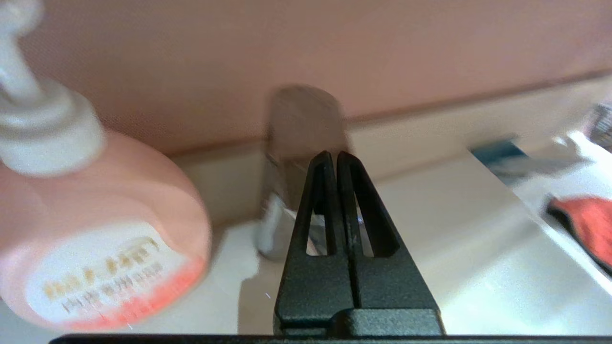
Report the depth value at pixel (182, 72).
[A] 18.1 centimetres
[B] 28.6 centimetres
A
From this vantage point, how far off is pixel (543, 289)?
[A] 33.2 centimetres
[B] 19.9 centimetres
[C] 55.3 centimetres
A
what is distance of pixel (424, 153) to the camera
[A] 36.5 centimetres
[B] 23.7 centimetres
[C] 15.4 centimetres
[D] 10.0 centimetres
A
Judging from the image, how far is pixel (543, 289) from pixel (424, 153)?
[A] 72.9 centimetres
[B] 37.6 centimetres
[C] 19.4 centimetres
C
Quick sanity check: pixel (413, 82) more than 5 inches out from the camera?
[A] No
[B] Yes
B
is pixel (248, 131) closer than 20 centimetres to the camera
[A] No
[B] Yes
A
